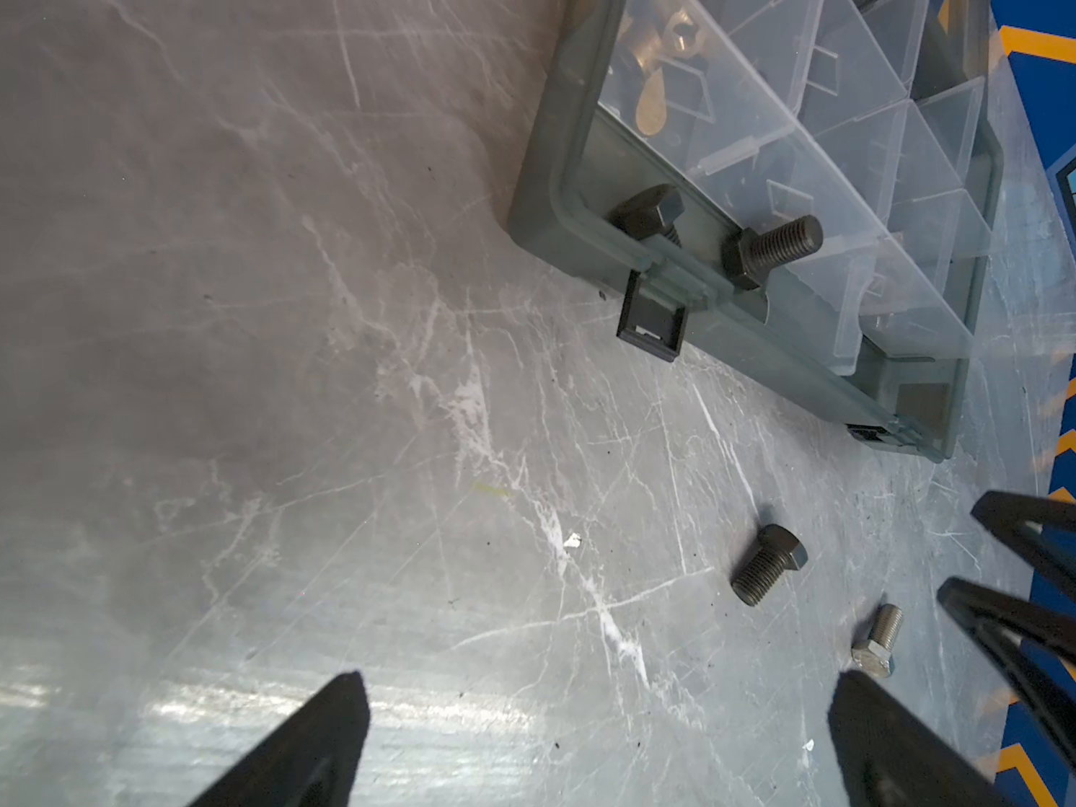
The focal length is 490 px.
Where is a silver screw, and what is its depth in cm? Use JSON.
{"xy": [871, 653], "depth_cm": 33.6}
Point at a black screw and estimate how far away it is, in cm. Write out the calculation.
Position in the image: (779, 554)
Edge pixels: (733, 587), (795, 536)
Size in the image = sqrt((795 - 733)**2 + (587 - 536)**2) = 80 px
Real size ~ 4.1 cm
Distance = focal length * real size / size in the image = 490 * 4.1 / 80 = 25.1 cm
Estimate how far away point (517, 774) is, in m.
0.193
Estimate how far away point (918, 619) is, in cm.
41.7
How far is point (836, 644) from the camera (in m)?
0.335
